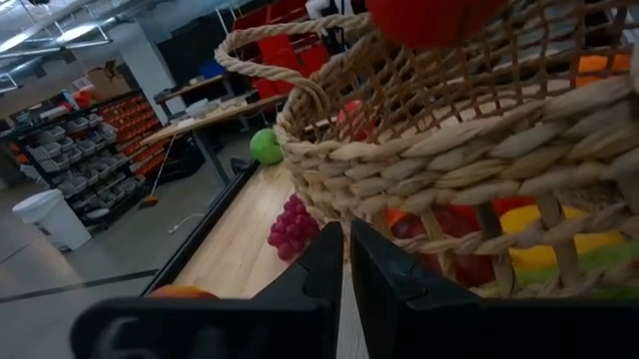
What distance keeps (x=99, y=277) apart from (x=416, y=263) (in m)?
3.368

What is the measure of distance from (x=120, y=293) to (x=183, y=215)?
1.024 m

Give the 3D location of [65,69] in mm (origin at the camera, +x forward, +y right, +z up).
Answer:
(4850, -3896, 1731)

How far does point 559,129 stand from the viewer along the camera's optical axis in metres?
0.095

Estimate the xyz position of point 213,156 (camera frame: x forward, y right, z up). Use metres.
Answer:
(3.383, -1.140, 0.284)

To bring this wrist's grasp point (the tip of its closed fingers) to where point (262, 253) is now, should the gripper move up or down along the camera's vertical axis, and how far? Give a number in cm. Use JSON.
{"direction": "down", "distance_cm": 7.8}

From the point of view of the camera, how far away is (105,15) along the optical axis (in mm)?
4853

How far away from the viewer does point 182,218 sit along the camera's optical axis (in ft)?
10.602

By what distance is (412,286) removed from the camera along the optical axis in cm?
6.3

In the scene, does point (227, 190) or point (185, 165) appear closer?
point (227, 190)

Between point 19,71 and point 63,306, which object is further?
point 19,71

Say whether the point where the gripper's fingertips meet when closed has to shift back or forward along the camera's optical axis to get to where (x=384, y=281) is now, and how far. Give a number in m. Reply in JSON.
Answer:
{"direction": "back", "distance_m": 0.040}

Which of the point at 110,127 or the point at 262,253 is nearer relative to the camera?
the point at 262,253

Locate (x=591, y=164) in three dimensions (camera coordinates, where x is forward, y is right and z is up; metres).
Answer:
(0.095, 0.080, 0.006)

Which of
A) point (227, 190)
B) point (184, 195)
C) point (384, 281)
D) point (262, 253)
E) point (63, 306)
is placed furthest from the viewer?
point (184, 195)

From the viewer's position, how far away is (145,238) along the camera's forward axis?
3.114m

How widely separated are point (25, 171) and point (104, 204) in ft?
2.763

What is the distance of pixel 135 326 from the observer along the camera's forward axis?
0.109 feet

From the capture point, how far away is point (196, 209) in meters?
3.289

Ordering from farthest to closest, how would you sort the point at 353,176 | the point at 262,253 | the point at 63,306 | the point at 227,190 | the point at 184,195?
the point at 184,195 > the point at 63,306 > the point at 227,190 > the point at 262,253 > the point at 353,176

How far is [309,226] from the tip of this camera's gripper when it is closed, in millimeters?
303

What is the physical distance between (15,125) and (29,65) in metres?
1.987

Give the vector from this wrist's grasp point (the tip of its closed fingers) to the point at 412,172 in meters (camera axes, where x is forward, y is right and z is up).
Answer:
(0.013, 0.024, 0.023)

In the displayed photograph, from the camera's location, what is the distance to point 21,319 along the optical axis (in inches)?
101.20

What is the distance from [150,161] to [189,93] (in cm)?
120.6

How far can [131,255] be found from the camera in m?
2.878

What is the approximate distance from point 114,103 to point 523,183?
5.304 meters
